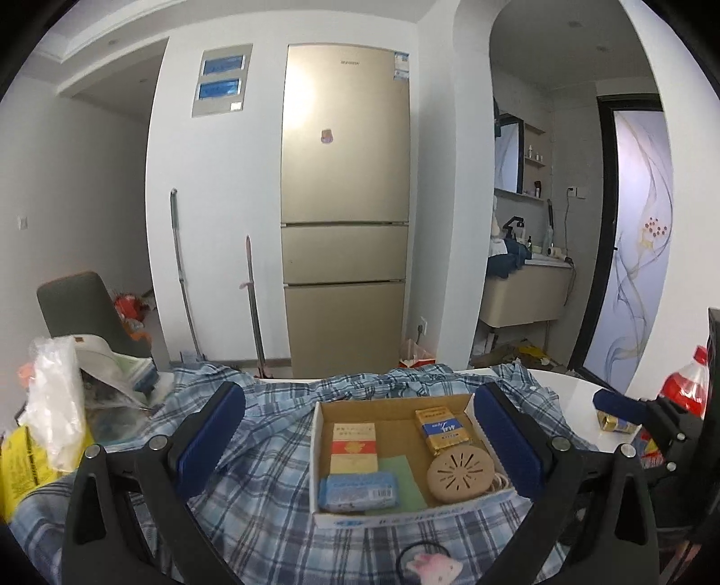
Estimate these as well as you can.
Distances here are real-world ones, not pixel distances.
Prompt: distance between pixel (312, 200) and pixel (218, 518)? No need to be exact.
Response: 1.03 metres

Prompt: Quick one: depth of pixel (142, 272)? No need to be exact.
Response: 2.69 metres

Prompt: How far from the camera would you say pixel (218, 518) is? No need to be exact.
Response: 0.21 metres

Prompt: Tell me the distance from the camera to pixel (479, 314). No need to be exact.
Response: 1.57 metres

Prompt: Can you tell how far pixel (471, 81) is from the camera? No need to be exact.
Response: 0.98 metres

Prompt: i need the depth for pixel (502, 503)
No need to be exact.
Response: 0.24 metres

